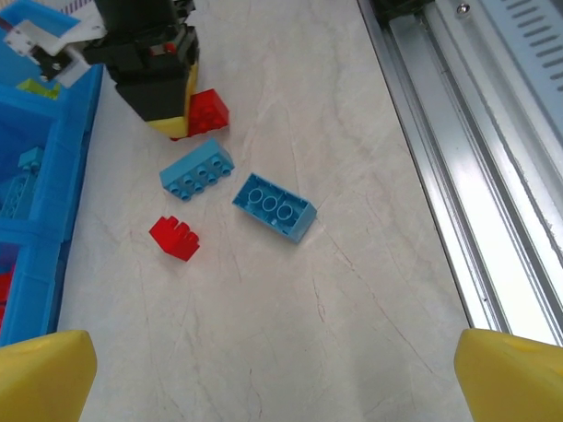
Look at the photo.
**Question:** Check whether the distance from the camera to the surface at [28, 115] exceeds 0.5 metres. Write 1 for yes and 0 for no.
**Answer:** 0

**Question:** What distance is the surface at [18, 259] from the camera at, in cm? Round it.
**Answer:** Looks like 34 centimetres.

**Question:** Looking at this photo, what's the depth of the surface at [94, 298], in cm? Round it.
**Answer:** The camera is 36 centimetres from the surface at [94, 298].

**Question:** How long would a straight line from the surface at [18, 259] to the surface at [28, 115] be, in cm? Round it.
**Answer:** approx 17 centimetres

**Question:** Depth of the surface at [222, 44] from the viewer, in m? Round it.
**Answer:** Its depth is about 0.43 metres.

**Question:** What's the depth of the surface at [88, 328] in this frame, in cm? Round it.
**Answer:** The surface at [88, 328] sits about 35 centimetres away.

